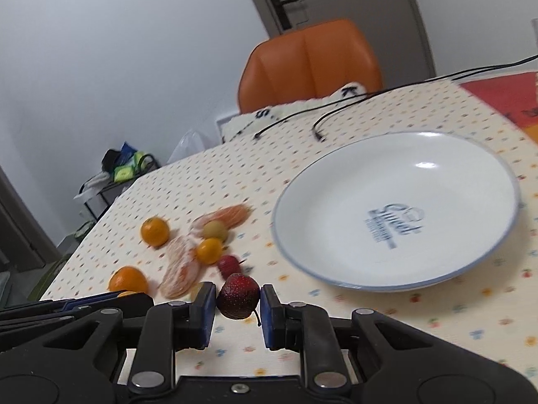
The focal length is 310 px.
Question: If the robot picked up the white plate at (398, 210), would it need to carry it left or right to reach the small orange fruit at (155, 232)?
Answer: left

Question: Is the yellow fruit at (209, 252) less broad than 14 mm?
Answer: no

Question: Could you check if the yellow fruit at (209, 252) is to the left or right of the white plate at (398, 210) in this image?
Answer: left

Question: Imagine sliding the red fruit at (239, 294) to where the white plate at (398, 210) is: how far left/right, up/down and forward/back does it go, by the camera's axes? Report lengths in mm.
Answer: right by 139 mm, up by 38 mm, forward by 119 mm

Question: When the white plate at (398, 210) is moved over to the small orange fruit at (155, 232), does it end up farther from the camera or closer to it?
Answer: farther

